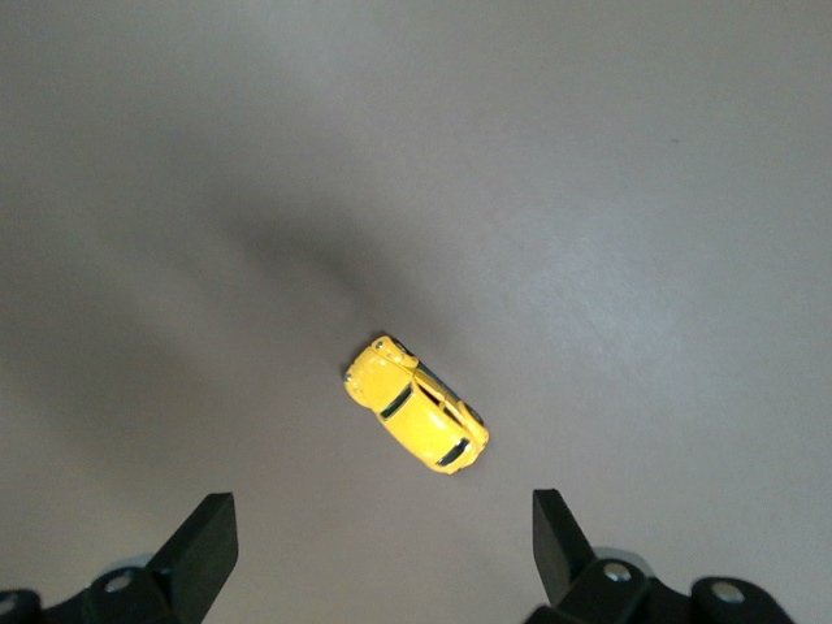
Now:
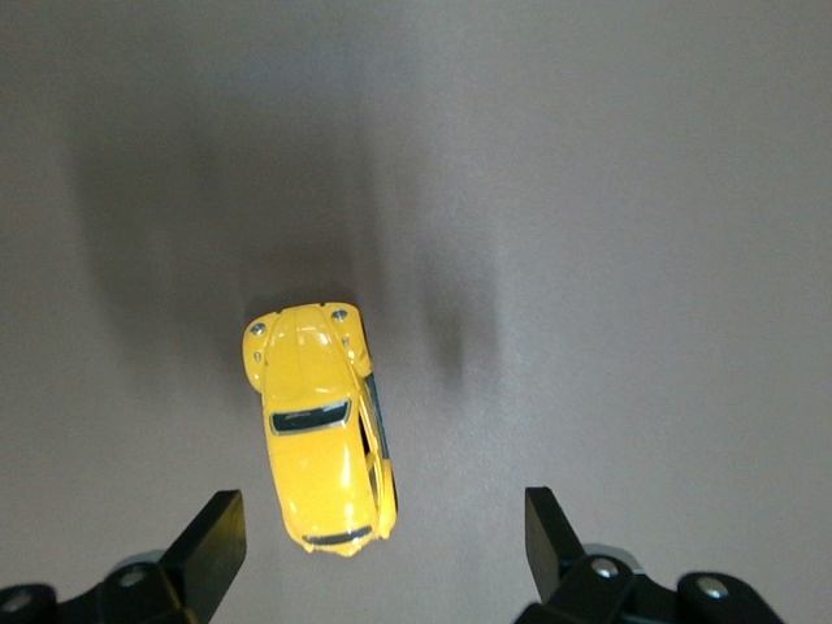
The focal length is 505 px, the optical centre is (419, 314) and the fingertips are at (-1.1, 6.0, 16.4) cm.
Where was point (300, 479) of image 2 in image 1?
[416, 435]
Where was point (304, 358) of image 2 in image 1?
[377, 377]
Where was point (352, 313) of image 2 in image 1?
[386, 340]
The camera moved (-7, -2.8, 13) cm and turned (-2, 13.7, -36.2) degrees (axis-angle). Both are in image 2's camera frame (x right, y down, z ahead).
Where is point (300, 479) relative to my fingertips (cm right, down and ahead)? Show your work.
Match in image 1: (416, 435)
Lens distortion: small
Without the rotation = (416, 435) rotated by (2, -13.7, 36.2) degrees = (232, 359)
Parallax in y = 359 − 479 = -120 px
Pixels from centre = 359 − 314 = 45 px
Depth = (focal length × move down − pixels from centre × move ahead) ÷ parallax = (505 × (-2.8) − 45 × 13) ÷ (-120) = (-1414 − 585) ÷ (-120) = -1999 ÷ (-120) = 16.7 cm
Right of the camera = (x − centre x) × depth ÷ focal length = (300 − 419) × 16.7 ÷ 505 = -3.9 cm
Down from the camera = (y − centre y) × depth ÷ focal length = (479 − 314) × 16.7 ÷ 505 = 5.5 cm
From the fingertips = (right, down, depth) − fingertips = (-3.9, 5.5, 16.7) − (-1.1, 6.0, 16.4) = (-2.8, -0.5, 0.3) cm
Would closing now pinch that exact spot? maybe
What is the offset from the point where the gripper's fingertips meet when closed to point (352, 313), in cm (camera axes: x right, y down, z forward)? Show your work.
Match in image 1: (386, 340)
Lens distortion: small
Without the rotation = (386, 340) rotated by (2, -13.7, 36.2) degrees = (265, 260)
Parallax in x = 265 − 352 = -87 px
Pixels from centre = 265 − 419 = -154 px
Depth = (focal length × move right − pixels from centre × move ahead) ÷ parallax = (505 × (-7) − (-154) × 13) ÷ (-87) = (-3535 − (-2002)) ÷ (-87) = -1533 ÷ (-87) = 17.6 cm
Right of the camera = (x − centre x) × depth ÷ focal length = (352 − 419) × 17.6 ÷ 505 = -2.3 cm
Down from the camera = (y − centre y) × depth ÷ focal length = (313 − 314) × 17.6 ÷ 505 = 0.0 cm
From the fingertips = (right, down, depth) − fingertips = (-2.3, 0.0, 17.6) − (-1.1, 6.0, 16.4) = (-1.2, -6.0, 1.2) cm
Would closing now pinch that exact spot? no
